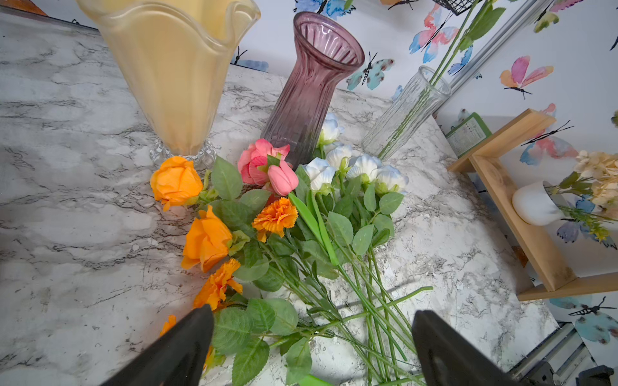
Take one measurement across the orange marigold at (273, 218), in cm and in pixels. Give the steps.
Real size ≈ 4.1 cm
Edges: (266, 207), (284, 234)
Apparent size = √((284 - 266)² + (234 - 207)²) = 32 px
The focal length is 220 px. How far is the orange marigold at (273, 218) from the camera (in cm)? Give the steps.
Depth = focal length · real size / apparent size = 220 · 4.1 / 32 = 28.2 cm
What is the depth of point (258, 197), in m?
0.314
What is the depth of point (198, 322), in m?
0.089
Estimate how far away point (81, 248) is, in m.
0.251
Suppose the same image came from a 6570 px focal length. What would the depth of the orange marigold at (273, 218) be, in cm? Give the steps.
Depth = focal length · real size / apparent size = 6570 · 4.1 / 32 = 841.8 cm
